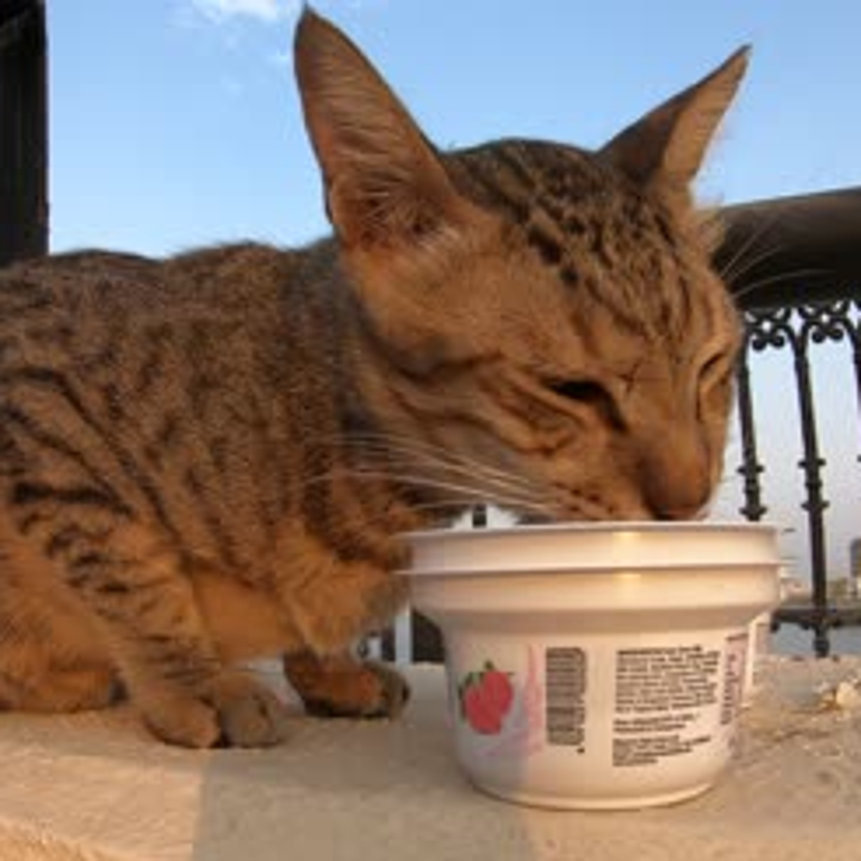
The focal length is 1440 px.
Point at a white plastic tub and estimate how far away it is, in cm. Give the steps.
Location: (596, 652)
Opposite edges: (446, 666), (747, 642)
Size in pixels = √((747 - 446)² + (666 - 642)²) = 302 px
Physical size ≈ 7.8 cm
Distance = focal length · physical size / size in pixels = 1440 · 7.8 / 302 = 37.2 cm
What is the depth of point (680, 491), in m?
0.482
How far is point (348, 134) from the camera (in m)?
0.539
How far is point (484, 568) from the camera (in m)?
0.376
